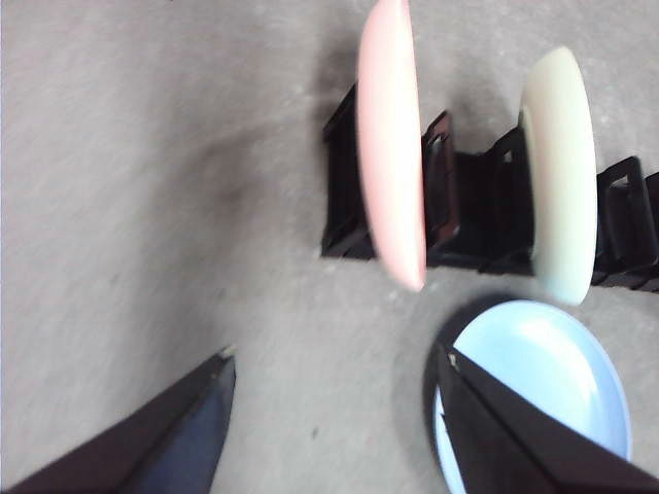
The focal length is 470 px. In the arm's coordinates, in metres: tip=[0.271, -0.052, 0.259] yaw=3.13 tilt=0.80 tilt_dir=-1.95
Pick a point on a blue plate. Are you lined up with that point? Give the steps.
Blue plate: pixel (531, 345)
Where the gripper would land if lowered vertically: (223, 408)
Gap right in the picture ≈ 0.265 m
Gap up in the picture ≈ 0.055 m
Picture right, in the arm's axes = (cos(yaw), sin(yaw)) = (cos(3.13), sin(3.13)) = (-1.000, 0.012)
Picture up, in the arm's axes = (-sin(yaw), cos(yaw)) = (-0.012, -1.000)
Move = gap right * picture right + gap up * picture up = 0.265 * (-1.000, 0.012) + 0.055 * (-0.012, -1.000) = (-0.266, -0.052) m
Goal = tip + move = (0.271, -0.052) + (-0.266, -0.052) = (0.005, -0.104) m
Length of the move = sqrt((-0.266)^2 + (-0.052)^2) = 0.271 m
Lined up (within 0.02 m)? 0.271 >= 0.02, so no
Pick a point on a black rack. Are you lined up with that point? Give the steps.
Black rack: pixel (477, 195)
Where the gripper would land if lowered vertically: (223, 408)
Gap right in the picture ≈ 0.217 m
Gap up in the picture ≈ 0.192 m
Picture right, in the arm's axes = (cos(yaw), sin(yaw)) = (cos(3.13), sin(3.13)) = (-1.000, 0.012)
Picture up, in the arm's axes = (-sin(yaw), cos(yaw)) = (-0.012, -1.000)
Move = gap right * picture right + gap up * picture up = 0.217 * (-1.000, 0.012) + 0.192 * (-0.012, -1.000) = (-0.219, -0.189) m
Goal = tip + move = (0.271, -0.052) + (-0.219, -0.189) = (0.052, -0.241) m
Length of the move = sqrt((-0.219)^2 + (-0.189)^2) = 0.289 m
Lined up (within 0.02 m)? 0.289 >= 0.02, so no
